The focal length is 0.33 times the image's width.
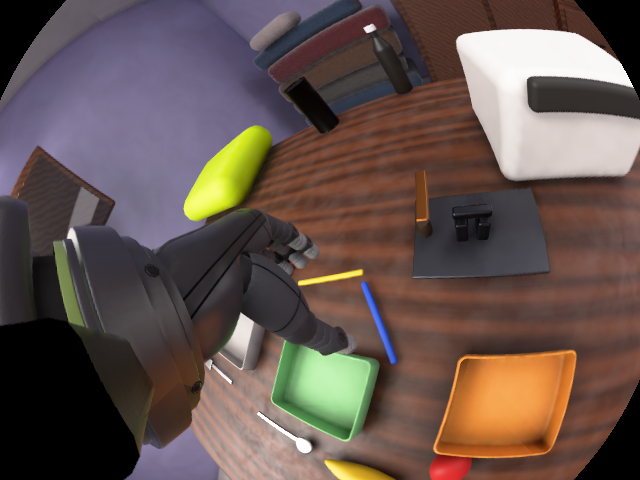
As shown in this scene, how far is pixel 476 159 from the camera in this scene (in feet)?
0.888

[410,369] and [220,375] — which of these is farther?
[220,375]

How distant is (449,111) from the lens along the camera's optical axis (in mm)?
344

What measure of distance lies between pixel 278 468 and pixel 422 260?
44.9cm

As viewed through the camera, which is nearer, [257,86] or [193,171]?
[193,171]

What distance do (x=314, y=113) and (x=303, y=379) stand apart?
2.107 feet

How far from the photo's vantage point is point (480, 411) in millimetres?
131

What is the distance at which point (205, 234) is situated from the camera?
0.069 metres

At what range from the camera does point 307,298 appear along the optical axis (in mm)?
363

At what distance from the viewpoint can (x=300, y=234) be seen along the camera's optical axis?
0.160 m

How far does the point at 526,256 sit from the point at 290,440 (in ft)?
1.477

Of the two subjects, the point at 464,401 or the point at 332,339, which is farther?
the point at 464,401

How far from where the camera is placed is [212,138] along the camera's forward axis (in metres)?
1.400

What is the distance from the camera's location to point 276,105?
1957 millimetres

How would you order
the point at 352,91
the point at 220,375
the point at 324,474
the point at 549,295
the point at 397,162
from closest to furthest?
1. the point at 549,295
2. the point at 324,474
3. the point at 397,162
4. the point at 220,375
5. the point at 352,91

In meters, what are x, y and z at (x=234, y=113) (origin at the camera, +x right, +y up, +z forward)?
(-0.770, 1.139, 1.551)

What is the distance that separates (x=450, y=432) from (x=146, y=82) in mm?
2160

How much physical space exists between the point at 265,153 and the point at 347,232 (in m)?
0.553

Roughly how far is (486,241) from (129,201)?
1596 mm

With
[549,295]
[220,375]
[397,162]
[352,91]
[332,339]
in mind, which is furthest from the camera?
[352,91]

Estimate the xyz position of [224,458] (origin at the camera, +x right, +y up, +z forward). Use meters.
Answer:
(-0.234, -0.536, 0.274)

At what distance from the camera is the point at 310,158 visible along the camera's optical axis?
575 mm

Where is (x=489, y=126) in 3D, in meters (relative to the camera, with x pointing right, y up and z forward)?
(0.256, 0.171, 0.212)
